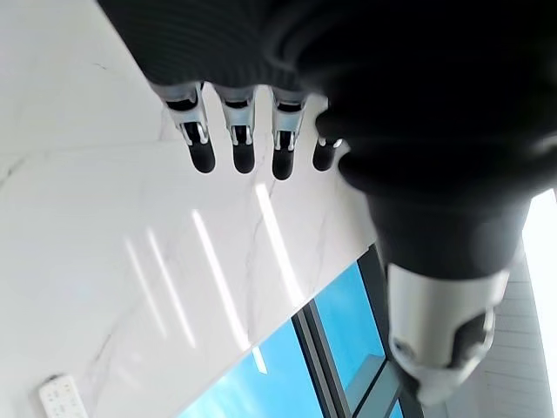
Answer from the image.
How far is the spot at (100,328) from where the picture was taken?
~0.726 m.

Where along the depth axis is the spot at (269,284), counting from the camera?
~1.108 m.

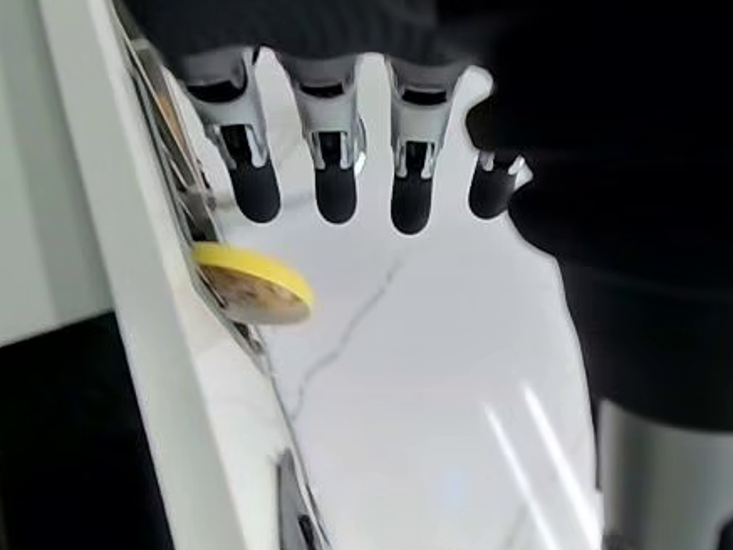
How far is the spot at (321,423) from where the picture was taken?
~0.873 m.

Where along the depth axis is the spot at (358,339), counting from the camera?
~0.936 m.

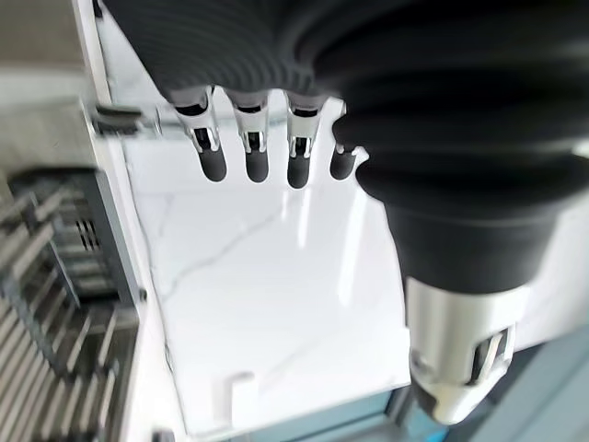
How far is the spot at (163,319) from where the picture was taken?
~0.619 m.

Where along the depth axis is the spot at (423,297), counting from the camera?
~0.063 m.

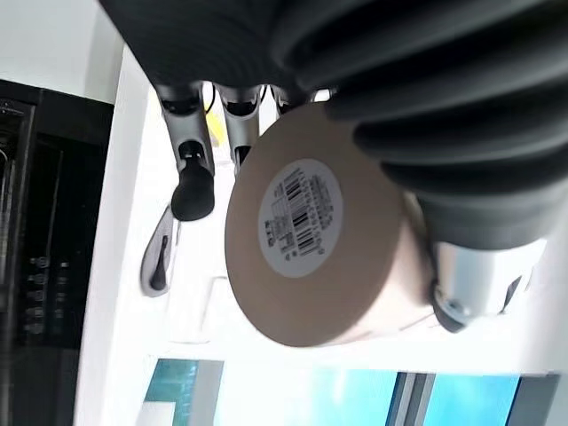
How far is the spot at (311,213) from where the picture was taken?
~0.091 m.

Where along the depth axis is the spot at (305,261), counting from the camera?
~0.090 m.

